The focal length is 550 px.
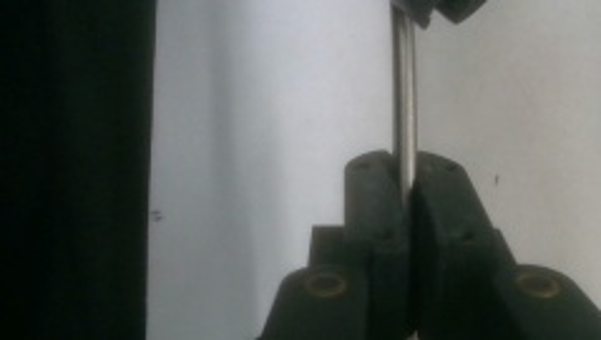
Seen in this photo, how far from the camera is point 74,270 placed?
0.146 m

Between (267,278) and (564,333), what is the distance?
100 mm

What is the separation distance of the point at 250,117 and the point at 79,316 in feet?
0.223

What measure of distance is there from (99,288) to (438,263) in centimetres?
10.1

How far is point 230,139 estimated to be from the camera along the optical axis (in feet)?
0.515

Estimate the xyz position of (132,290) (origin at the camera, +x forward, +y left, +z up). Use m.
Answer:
(0.144, 0.042, -0.031)

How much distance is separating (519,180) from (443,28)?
0.185ft

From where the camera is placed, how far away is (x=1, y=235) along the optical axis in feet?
0.490

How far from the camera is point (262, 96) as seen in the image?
162 mm

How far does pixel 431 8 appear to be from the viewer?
0.279ft

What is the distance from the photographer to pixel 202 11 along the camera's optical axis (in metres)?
0.164

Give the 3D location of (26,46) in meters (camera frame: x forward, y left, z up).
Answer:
(0.157, 0.075, 0.034)

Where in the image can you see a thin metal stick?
(403, 84)

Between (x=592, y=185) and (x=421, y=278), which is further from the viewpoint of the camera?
(x=592, y=185)

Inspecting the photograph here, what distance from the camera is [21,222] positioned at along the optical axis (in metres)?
0.149

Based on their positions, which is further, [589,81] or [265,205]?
[589,81]

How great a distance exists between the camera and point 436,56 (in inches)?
6.99

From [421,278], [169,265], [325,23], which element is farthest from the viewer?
[325,23]
